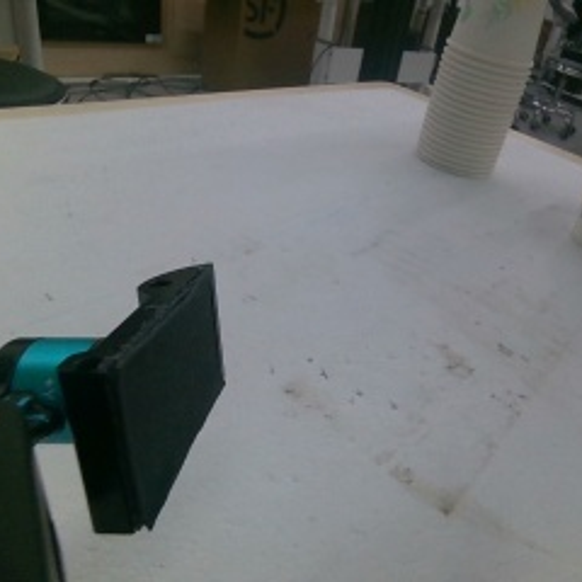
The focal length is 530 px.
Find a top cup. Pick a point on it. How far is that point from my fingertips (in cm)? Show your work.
Where the fingertips would meet: pixel (413, 325), depth ≈ 11.4 cm
Top cup: pixel (495, 30), depth ≈ 38.7 cm
Forward = object depth − fingertip depth = 38.7 − 11.4 = 27.3 cm
Right of the fingertips ≈ 8.4 cm
Down from the fingertips ≈ -20.0 cm
Distance = √(forward² + right² + down²) = √(27.3² + 8.4² + (-20.0)²) = 34.9 cm
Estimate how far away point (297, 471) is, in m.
0.17
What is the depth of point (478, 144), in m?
0.43
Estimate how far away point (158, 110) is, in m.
0.42
